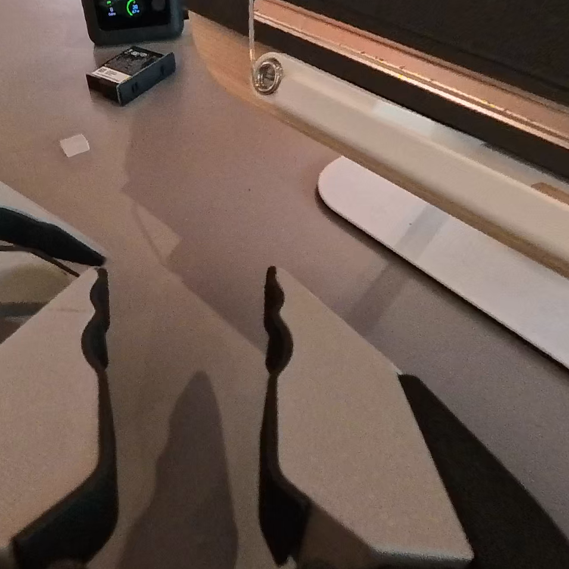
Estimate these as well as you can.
How far away does the spot at 531,487 sit from the point where this was shot? -> 18 centimeters.
Let me know the depth of the spot at 36,92. -> 33 centimeters.
Range to the spot at 178,364? -> 20 centimeters.
Which is farther away in this picture, the spot at 501,3 or the spot at 83,515? -> The spot at 501,3.
I'm wondering how far the spot at 93,327 is from the spot at 83,515. -> 5 centimeters.
